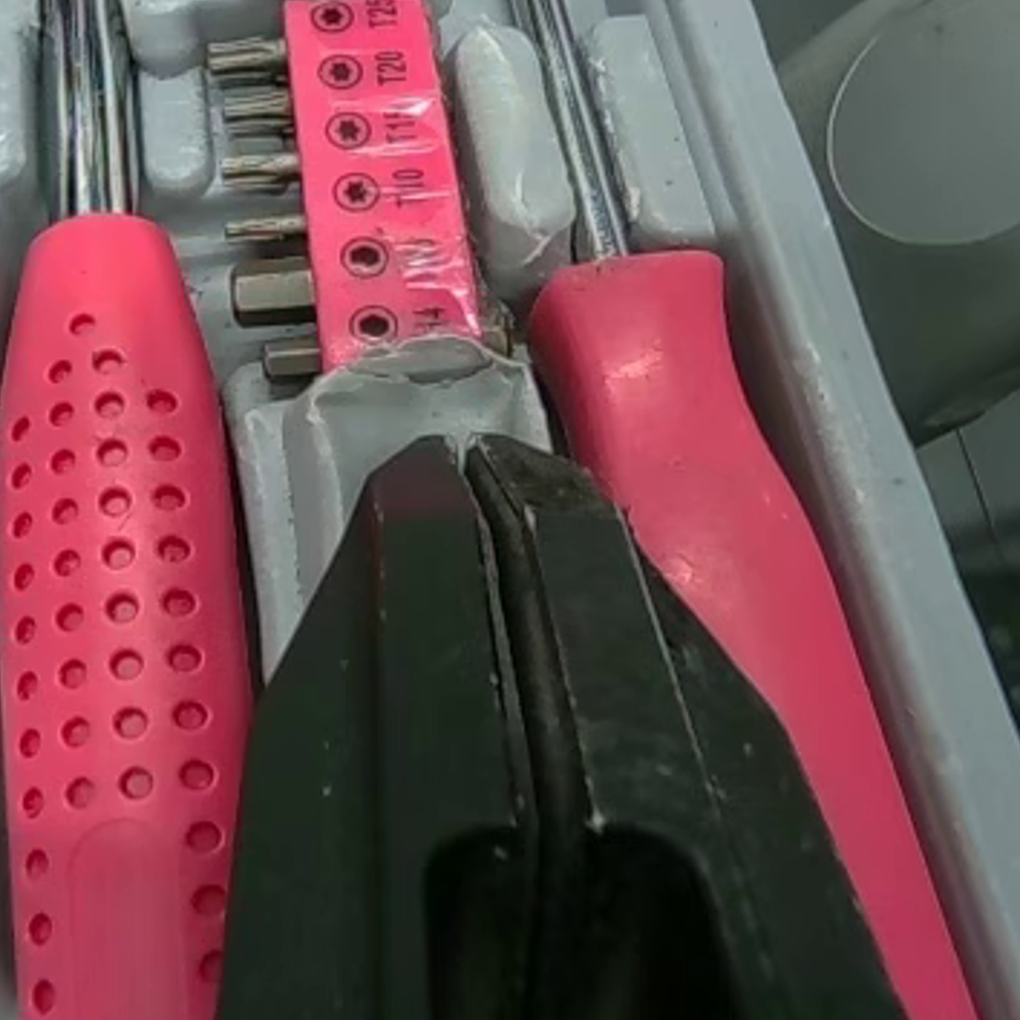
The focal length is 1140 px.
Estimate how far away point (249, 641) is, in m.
0.101
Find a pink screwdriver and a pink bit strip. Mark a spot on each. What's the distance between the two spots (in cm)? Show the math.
Pink screwdriver: pixel (710, 448), depth ≈ 10.0 cm
Pink bit strip: pixel (355, 159), depth ≈ 11.6 cm
Difference across the image ≈ 4.2 cm
Depth difference = 11.6 - 10.0 = 1.6 cm
Total distance = √(difference across the image² + depth difference²) = √(4.2² + 1.6²) = 4.5 cm
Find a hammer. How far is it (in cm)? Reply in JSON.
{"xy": [119, 620], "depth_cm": 9.6}
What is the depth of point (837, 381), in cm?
10.4
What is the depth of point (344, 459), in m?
0.100
